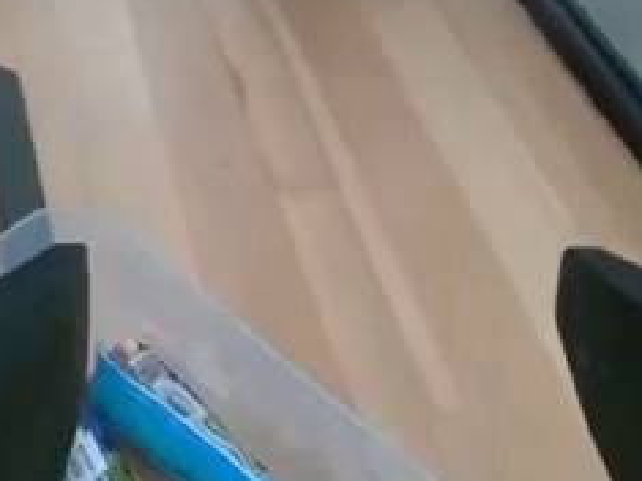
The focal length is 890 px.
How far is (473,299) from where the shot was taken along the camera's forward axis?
42.9 cm

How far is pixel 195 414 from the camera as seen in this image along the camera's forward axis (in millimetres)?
352

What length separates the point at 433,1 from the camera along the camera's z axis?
1.839 feet

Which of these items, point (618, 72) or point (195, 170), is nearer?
point (195, 170)

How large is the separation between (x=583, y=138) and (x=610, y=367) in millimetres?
418

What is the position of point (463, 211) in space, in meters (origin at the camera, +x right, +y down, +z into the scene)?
(0.071, -0.015, 0.460)

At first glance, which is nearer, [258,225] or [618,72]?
[258,225]

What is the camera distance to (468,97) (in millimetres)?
510

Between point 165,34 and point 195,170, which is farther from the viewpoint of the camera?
point 165,34

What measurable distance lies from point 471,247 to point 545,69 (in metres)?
0.14

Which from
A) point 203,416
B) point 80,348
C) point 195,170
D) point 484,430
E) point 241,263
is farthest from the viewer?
point 195,170

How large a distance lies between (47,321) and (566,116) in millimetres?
457

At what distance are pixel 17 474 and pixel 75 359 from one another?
16 mm

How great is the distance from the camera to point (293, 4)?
0.55 meters

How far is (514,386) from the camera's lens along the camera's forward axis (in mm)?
404

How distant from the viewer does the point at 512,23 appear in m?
0.55

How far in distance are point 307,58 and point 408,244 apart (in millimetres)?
142

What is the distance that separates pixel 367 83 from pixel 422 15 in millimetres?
74

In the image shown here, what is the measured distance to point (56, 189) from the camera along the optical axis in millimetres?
451

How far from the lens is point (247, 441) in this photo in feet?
1.22

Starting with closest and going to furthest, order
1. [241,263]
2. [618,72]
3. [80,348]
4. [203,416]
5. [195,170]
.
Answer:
[80,348]
[203,416]
[241,263]
[195,170]
[618,72]

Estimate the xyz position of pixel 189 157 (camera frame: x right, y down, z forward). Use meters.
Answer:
(-0.070, -0.045, 0.470)

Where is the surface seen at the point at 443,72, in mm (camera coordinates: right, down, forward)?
(71, -99, 522)
